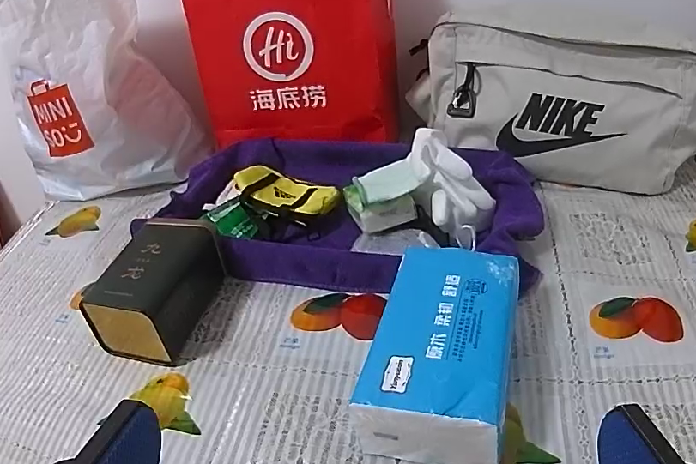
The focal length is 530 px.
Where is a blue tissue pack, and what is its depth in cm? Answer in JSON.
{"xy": [428, 398], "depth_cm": 29.2}
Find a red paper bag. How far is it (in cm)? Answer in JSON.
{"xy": [290, 27], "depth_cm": 54.5}
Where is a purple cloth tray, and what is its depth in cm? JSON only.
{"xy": [314, 258], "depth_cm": 45.1}
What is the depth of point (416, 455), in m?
0.314
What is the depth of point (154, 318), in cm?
37.1
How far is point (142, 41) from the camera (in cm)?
67.6
